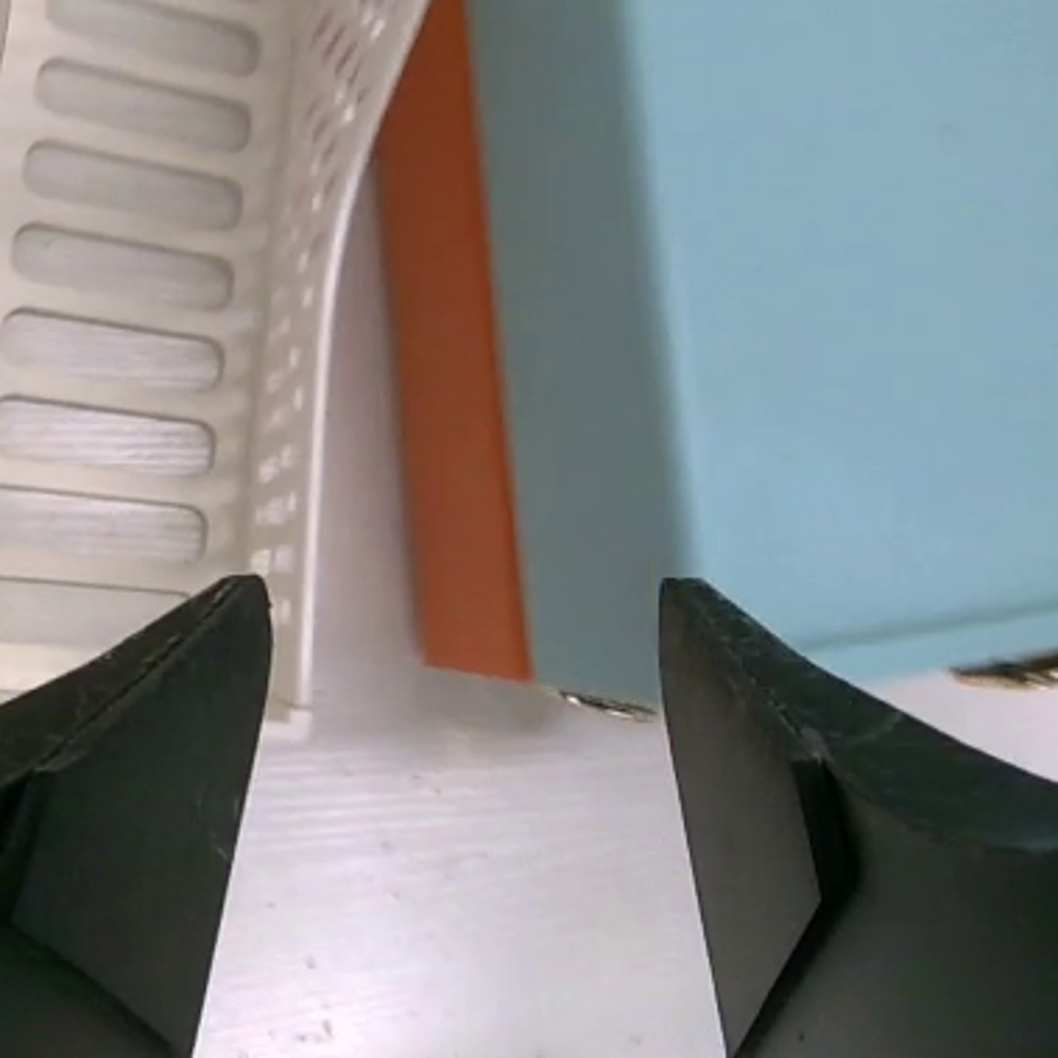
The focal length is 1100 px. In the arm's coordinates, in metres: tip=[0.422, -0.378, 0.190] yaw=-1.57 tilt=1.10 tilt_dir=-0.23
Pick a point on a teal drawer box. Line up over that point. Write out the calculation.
Teal drawer box: pixel (861, 269)
Going straight down, the gripper lands at: (228, 629)
Gap right in the image ≈ 0.095 m
Gap up in the image ≈ 0.067 m
Image right, in the arm's axes = (cos(yaw), sin(yaw)) = (cos(-1.57), sin(-1.57)) = (0.001, -1.000)
Image up, in the arm's axes = (-sin(yaw), cos(yaw)) = (1.000, 0.001)
Move = gap right · image right + gap up · image up = 0.095 · (0.001, -1.000) + 0.067 · (1.000, 0.001) = (0.067, -0.095) m
New position = tip + move = (0.422, -0.378) + (0.067, -0.095) = (0.489, -0.473) m
Distance to move = √(0.067² + (-0.095)²) = 0.116 m
Lined up before moving (within 0.02 m)? 0.116 ≥ 0.02, so no
